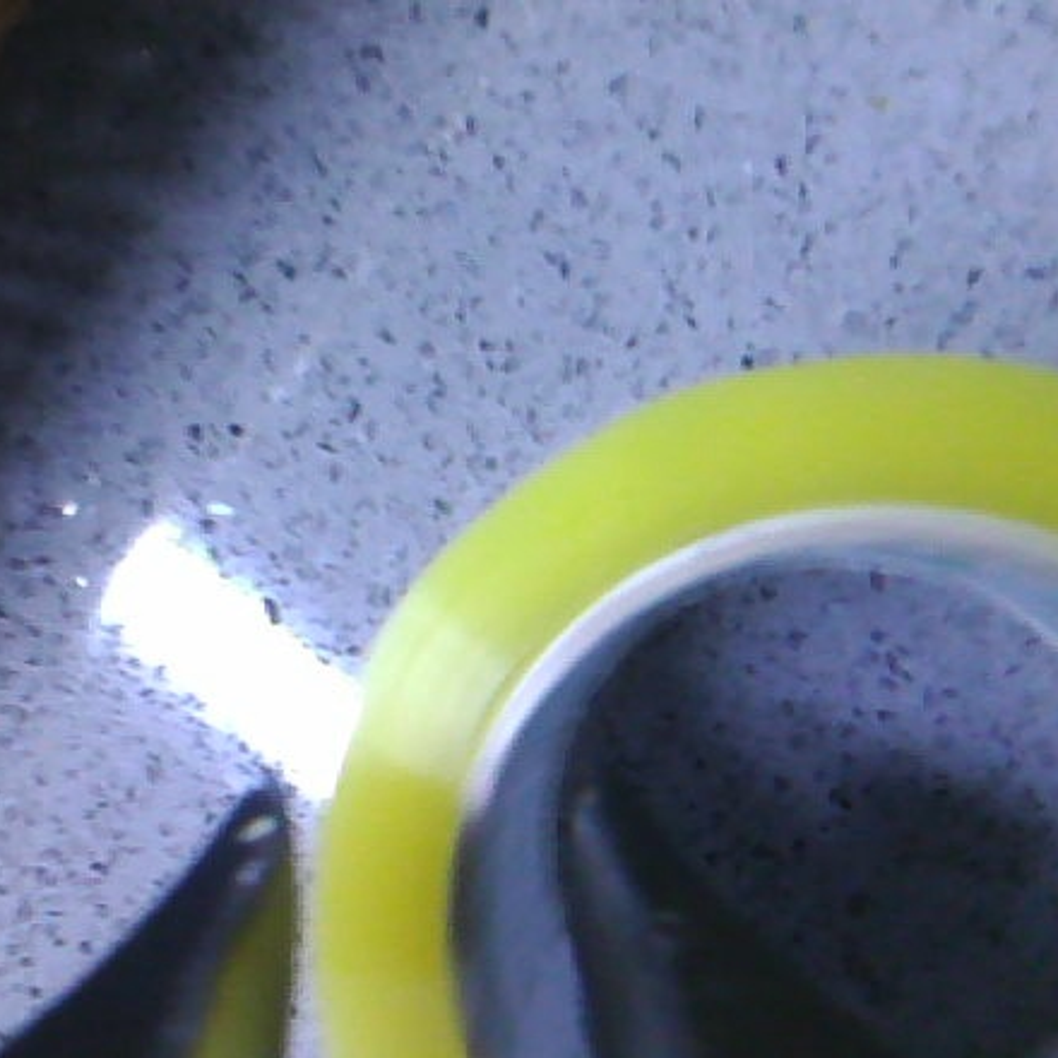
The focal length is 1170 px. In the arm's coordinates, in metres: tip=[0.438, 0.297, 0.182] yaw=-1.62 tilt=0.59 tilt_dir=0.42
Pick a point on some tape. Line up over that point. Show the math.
Tape: at (794, 424)
Going straight down, the gripper lands at: (449, 861)
Gap right in the image ≈ 0.039 m
Gap up in the image ≈ 0.045 m
Image right, in the arm's axes = (cos(yaw), sin(yaw)) = (cos(-1.62), sin(-1.62)) = (-0.049, -0.999)
Image up, in the arm's axes = (-sin(yaw), cos(yaw)) = (0.999, -0.049)
Move = gap right × image right + gap up × image up = 0.039 × (-0.049, -0.999) + 0.045 × (0.999, -0.049) = (0.043, -0.041) m
Goal = tip + move = (0.438, 0.297) + (0.043, -0.041) = (0.481, 0.256) m
Distance to move = √(0.043² + (-0.041)²) = 0.059 m
Lined up to begin with (within 0.02 m)? 0.059 ≥ 0.02, so no
